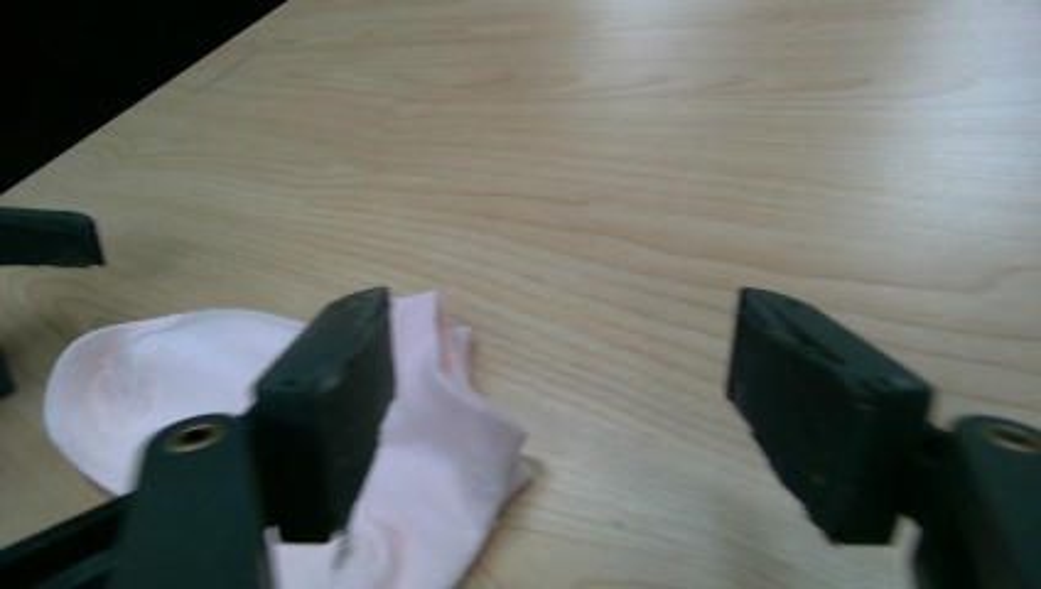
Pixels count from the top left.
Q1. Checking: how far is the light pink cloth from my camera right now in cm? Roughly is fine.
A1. about 15 cm

